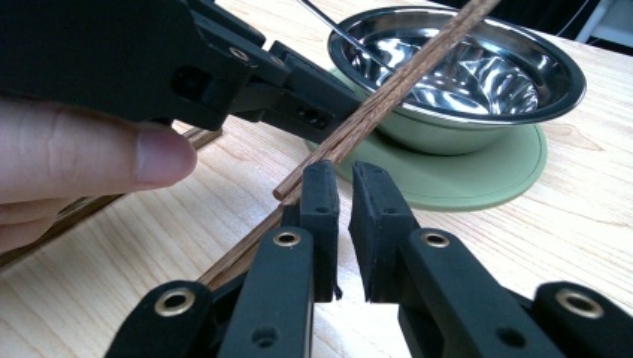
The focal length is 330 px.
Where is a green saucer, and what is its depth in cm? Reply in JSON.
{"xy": [471, 182], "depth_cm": 17.8}
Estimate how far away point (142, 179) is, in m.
0.074
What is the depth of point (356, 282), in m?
0.141
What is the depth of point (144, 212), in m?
0.163
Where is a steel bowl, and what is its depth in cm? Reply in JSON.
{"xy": [503, 84], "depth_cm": 20.5}
